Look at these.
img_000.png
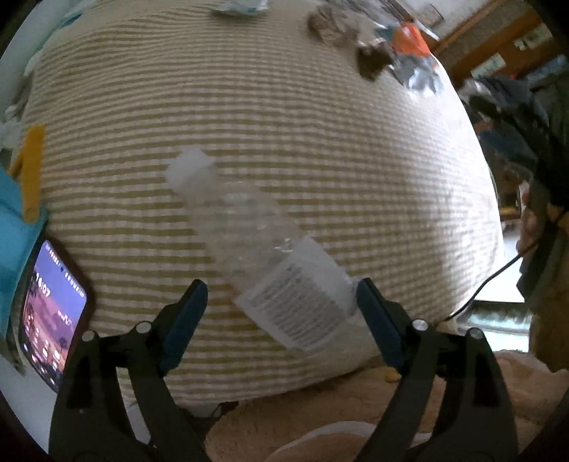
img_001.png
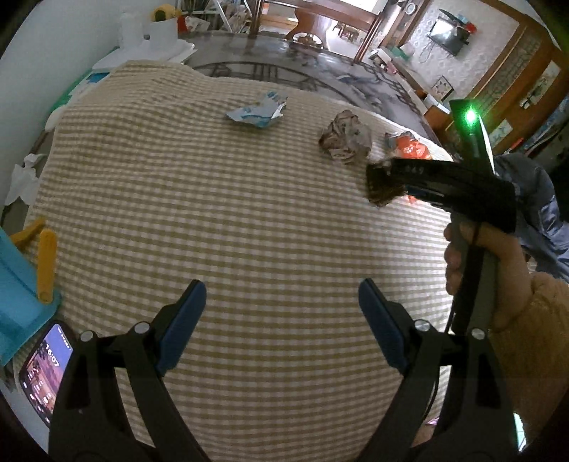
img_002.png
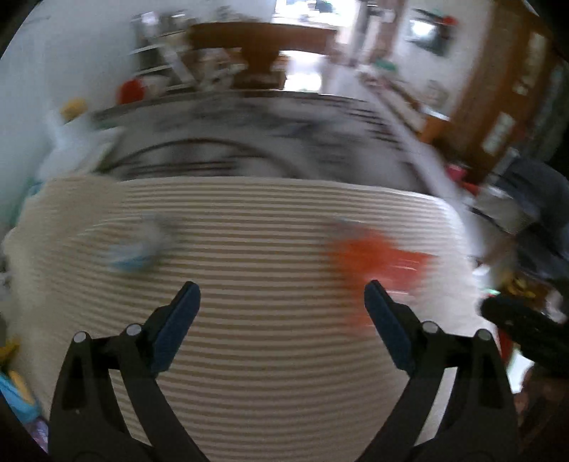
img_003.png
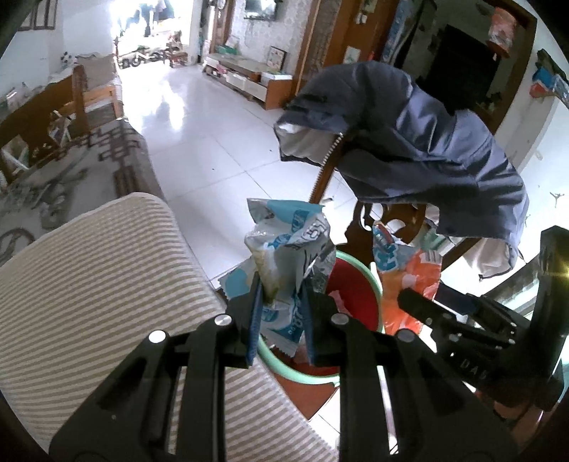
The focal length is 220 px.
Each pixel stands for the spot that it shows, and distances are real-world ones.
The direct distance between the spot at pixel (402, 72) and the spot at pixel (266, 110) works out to 2198mm.
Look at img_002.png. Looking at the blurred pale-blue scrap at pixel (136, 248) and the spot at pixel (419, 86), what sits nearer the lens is the blurred pale-blue scrap at pixel (136, 248).
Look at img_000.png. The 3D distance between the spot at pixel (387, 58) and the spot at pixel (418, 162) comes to 130mm.
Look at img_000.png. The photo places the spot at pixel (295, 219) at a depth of 166mm.
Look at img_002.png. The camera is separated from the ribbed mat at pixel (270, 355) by 175mm.
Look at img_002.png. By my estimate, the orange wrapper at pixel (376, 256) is 192mm from the camera.
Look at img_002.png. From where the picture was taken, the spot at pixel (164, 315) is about 76mm away.
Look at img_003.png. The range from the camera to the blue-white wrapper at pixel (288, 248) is 109mm.
